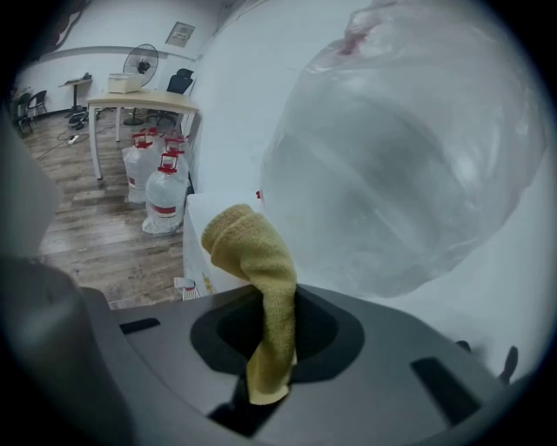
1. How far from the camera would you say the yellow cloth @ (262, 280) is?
Around 72 mm
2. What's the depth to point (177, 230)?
Around 845 mm
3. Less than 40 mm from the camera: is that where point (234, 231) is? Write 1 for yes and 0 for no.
0
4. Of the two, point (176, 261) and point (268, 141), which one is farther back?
Point (176, 261)
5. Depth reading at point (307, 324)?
Around 62 mm
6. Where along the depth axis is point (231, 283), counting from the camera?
Around 122 mm
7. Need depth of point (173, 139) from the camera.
Around 759 mm
